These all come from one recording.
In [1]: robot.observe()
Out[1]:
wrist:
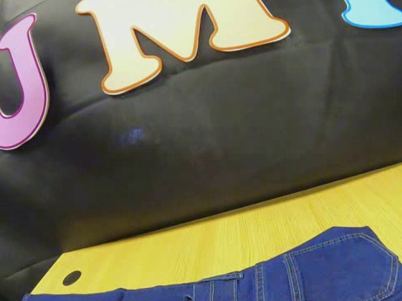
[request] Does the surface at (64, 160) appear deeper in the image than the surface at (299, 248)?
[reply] Yes.
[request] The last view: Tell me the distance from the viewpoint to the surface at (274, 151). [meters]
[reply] Roughly 0.490 meters.
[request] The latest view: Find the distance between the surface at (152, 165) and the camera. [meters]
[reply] Roughly 0.521 meters.
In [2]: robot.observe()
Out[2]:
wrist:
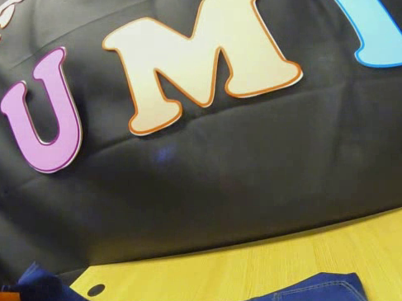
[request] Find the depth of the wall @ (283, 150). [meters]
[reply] Roughly 0.500 meters.
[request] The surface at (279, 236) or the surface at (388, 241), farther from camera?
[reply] The surface at (279, 236).
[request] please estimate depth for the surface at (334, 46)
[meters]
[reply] Roughly 0.455 meters.
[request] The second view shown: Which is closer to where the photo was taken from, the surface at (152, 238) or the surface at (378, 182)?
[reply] The surface at (378, 182).
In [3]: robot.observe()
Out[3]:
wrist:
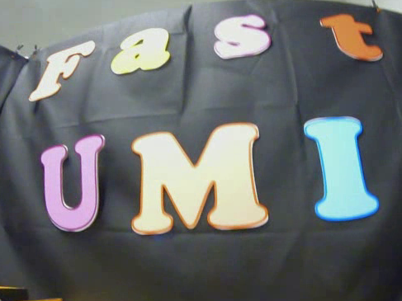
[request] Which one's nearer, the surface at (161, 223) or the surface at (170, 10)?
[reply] The surface at (161, 223).
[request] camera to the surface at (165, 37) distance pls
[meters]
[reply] Roughly 0.937 meters.
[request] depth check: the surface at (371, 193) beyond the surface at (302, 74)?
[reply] No.
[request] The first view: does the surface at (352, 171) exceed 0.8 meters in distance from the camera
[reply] No.
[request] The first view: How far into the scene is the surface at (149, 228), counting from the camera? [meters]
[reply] Roughly 0.576 meters.
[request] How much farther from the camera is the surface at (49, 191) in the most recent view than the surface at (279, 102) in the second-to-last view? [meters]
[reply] 0.322 meters.
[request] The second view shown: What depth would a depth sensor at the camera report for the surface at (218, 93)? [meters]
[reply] Roughly 0.517 meters.
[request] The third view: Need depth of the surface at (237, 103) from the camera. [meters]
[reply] Roughly 0.767 meters.
